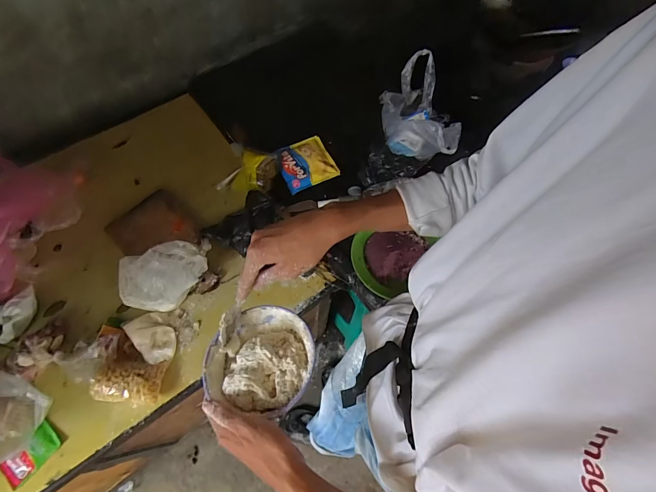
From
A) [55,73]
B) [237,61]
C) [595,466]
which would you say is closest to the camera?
[595,466]

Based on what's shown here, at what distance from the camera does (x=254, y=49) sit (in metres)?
1.069

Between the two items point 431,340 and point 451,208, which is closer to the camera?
point 431,340

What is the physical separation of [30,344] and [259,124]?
38.72 inches

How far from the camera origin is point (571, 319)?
0.214 m

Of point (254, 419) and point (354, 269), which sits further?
point (354, 269)

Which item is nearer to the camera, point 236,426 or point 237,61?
point 236,426

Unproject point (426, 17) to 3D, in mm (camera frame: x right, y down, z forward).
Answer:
(394, -915, 1363)

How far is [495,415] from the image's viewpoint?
0.286 metres

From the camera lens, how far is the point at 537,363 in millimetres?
239

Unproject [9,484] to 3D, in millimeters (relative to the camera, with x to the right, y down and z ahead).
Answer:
(-561, 419, 619)

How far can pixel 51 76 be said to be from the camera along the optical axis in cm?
82.9

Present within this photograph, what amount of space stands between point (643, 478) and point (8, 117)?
1.219 metres

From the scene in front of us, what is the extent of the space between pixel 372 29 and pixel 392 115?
783 mm

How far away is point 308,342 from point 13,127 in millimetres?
951

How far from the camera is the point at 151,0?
0.842 meters

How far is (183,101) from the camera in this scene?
97.8cm

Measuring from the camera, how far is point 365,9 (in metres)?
1.195

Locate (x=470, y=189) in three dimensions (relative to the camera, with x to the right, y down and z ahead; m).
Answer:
(0.172, -0.069, 0.417)

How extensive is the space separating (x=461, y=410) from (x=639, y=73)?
0.907ft

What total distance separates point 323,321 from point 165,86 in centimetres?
84.4

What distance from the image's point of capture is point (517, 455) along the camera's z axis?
0.235m

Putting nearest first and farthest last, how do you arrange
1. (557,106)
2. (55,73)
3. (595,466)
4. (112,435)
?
(595,466)
(557,106)
(112,435)
(55,73)
